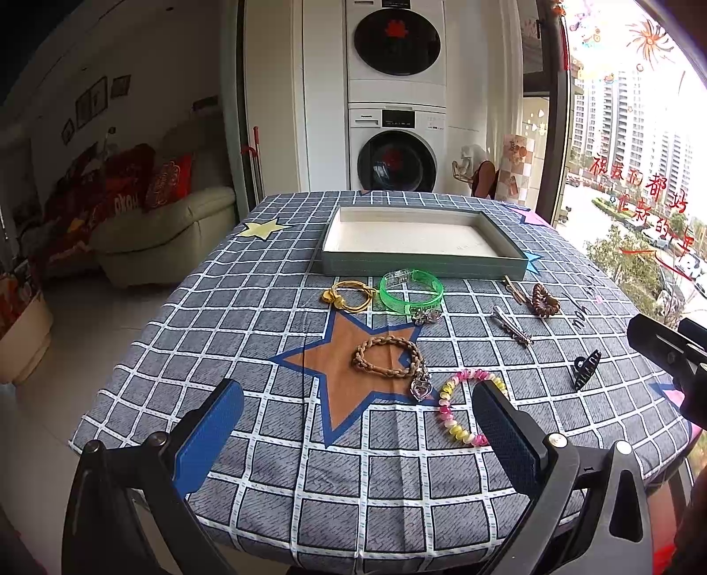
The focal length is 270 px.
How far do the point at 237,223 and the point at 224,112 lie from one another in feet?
2.226

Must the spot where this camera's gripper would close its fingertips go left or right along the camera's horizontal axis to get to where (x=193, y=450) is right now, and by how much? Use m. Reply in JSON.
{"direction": "left", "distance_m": 0.050}

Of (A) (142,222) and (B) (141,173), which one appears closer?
(A) (142,222)

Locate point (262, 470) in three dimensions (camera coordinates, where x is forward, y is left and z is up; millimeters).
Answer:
(158, 67, -119)

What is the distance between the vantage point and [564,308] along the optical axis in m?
0.295

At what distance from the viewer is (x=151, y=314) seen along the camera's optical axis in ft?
3.797

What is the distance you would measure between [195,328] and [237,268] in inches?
5.36

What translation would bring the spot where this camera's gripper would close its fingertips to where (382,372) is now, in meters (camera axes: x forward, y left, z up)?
(0.096, -0.022, -0.025)

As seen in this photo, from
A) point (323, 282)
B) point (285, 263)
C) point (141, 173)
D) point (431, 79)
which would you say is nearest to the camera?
point (323, 282)

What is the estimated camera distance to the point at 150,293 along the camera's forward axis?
130.6cm

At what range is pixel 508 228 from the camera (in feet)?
1.688

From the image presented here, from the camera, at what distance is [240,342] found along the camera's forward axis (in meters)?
0.264

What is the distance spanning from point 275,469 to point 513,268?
366mm

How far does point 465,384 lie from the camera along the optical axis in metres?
0.218

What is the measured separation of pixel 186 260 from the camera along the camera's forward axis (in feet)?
3.660

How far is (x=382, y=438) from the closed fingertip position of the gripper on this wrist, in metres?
0.087

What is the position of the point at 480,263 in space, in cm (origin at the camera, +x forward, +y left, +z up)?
(33.5, -16.5, 5.2)

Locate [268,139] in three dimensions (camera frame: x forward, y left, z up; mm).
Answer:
(1153, 447, 829)

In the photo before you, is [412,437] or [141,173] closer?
[412,437]

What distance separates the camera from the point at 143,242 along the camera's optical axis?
1.058 meters

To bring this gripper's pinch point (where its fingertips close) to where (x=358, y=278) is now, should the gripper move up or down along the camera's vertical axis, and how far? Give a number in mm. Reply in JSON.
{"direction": "up", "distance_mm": 65}

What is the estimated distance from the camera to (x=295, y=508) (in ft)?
0.451

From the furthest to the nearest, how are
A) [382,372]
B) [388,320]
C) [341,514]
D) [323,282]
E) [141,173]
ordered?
[141,173], [323,282], [388,320], [382,372], [341,514]

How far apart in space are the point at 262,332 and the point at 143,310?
4.683ft

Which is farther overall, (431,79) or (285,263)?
(431,79)

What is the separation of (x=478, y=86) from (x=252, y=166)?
1.461 m

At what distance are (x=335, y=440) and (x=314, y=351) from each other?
0.092 meters
